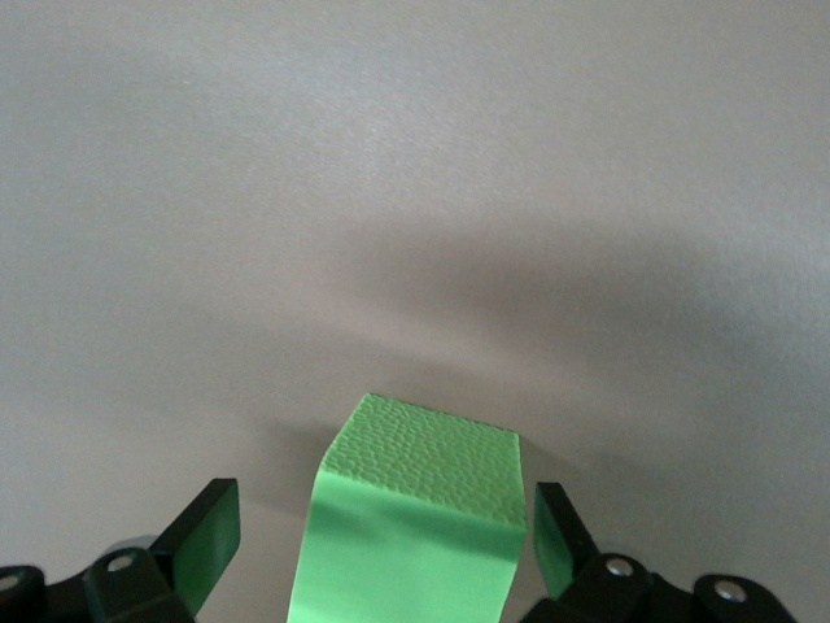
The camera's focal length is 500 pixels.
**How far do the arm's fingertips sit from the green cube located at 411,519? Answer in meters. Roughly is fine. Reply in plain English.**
The fingertips are 0.04 m from the green cube located at 411,519.

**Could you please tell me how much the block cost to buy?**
I'm afraid the photo can't tell me its price.

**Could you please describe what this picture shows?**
A green block with a textured top face sits on a plain greyish surface between the two black jaws of a gripper, which have green inner faces.

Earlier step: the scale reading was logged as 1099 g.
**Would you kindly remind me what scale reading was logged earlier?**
The logged scale reading was 1099 g.

